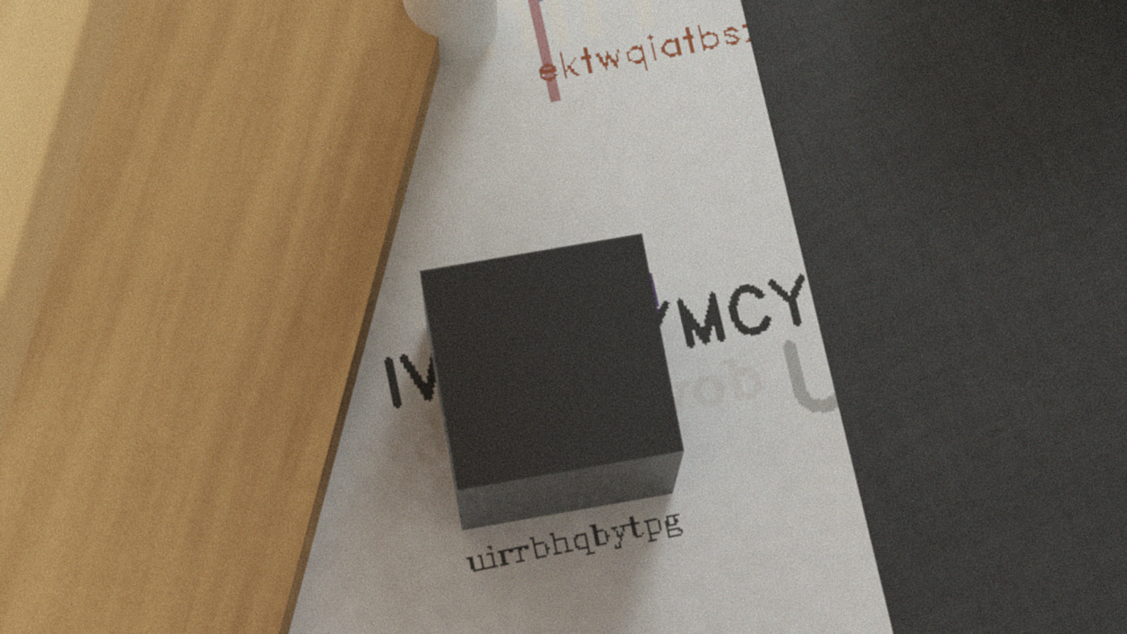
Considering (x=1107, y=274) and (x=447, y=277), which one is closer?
(x=447, y=277)

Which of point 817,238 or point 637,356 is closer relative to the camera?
point 637,356

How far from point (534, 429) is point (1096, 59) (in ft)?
0.427

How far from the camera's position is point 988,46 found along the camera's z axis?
0.529m

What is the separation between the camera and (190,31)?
1.680 ft

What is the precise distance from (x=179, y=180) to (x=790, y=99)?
10.8cm

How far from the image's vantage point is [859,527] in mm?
507

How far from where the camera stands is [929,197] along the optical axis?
0.522 meters

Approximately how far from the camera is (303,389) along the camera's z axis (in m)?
0.497

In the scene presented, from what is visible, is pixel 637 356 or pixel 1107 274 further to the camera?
pixel 1107 274

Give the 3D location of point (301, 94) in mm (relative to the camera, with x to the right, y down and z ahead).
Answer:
(-45, -38, 510)

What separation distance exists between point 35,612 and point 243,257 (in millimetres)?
68

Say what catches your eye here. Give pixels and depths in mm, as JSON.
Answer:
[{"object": "block", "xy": [552, 380], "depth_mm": 475}]

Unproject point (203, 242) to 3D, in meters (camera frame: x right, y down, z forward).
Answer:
(-0.061, -0.013, 0.503)

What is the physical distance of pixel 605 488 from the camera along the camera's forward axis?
1.615 ft

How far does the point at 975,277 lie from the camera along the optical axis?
51.9 centimetres

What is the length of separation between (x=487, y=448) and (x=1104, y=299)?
0.118m

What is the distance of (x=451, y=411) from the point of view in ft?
1.554
